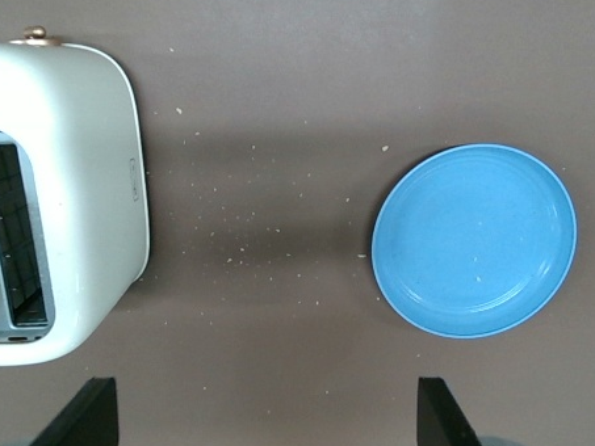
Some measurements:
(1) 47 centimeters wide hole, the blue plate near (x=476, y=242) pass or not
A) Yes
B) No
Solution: A
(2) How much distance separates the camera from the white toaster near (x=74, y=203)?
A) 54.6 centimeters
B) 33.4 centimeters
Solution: B
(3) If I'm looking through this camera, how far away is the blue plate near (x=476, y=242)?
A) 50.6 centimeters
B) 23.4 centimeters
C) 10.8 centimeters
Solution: A
